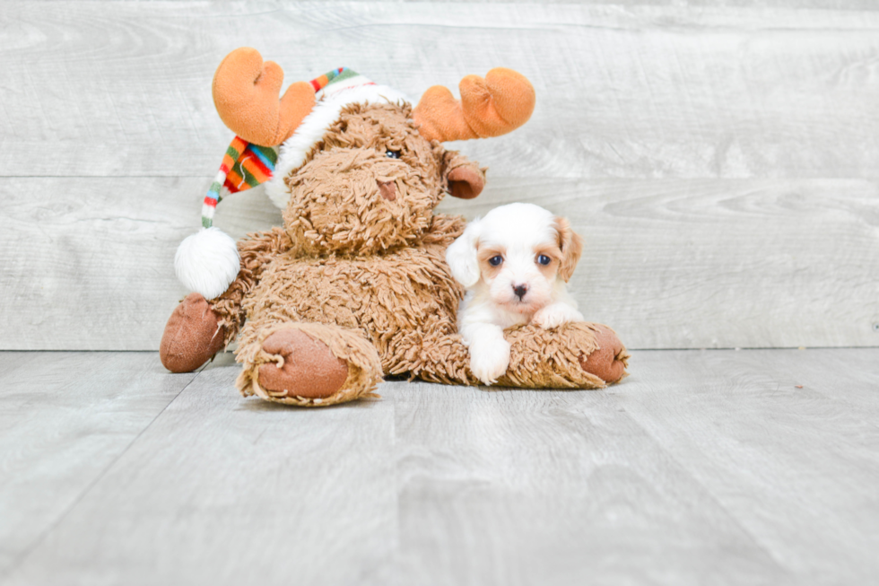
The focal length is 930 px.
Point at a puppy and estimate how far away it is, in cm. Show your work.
Location: (512, 279)
Edge pixels: (476, 376), (539, 207)
Span in pixels = sqrt((539 - 476)**2 + (376 - 207)**2) = 180 px
Physical span ~ 16.6 cm
Distance = focal length * physical span / span in pixels = 930 * 16.6 / 180 = 85.8 cm
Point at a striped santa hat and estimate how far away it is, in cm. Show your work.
Location: (269, 171)
Edge pixels: (179, 279), (355, 73)
Span in pixels = sqrt((355 - 179)**2 + (279 - 73)**2) = 271 px
Physical span ~ 26.7 cm
Distance = focal length * physical span / span in pixels = 930 * 26.7 / 271 = 91.6 cm
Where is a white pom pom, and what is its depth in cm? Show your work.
Location: (207, 262)
Edge pixels: (199, 292), (217, 228)
Span in pixels = sqrt((217 - 199)**2 + (292 - 228)**2) = 66 px
Physical span ~ 6.5 cm
Distance = focal length * physical span / span in pixels = 930 * 6.5 / 66 = 91.6 cm
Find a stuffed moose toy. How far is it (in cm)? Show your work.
Location: (353, 242)
Edge pixels: (224, 163), (601, 386)
Span in pixels = sqrt((601 - 224)**2 + (386 - 163)**2) = 438 px
Physical span ~ 41.9 cm
Distance = focal length * physical span / span in pixels = 930 * 41.9 / 438 = 89.0 cm
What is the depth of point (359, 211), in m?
0.86
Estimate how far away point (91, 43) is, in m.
1.01
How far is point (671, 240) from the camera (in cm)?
107.0
